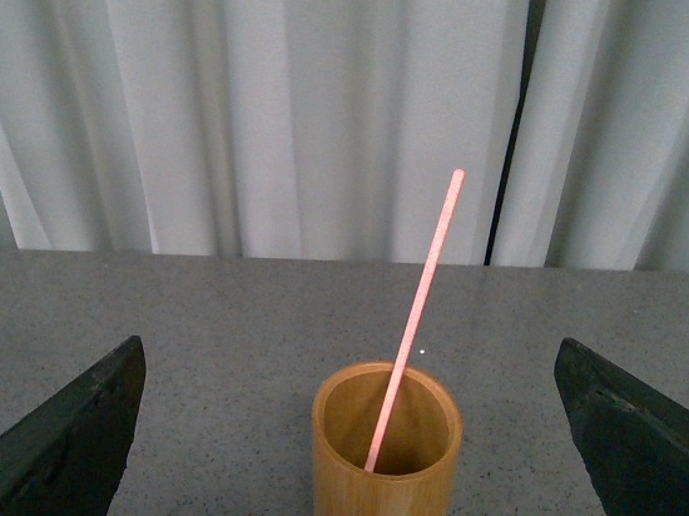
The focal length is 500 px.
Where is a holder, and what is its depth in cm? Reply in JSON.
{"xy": [386, 465], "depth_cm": 33.0}
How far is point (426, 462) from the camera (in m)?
0.301
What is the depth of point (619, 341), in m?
0.512
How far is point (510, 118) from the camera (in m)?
0.552
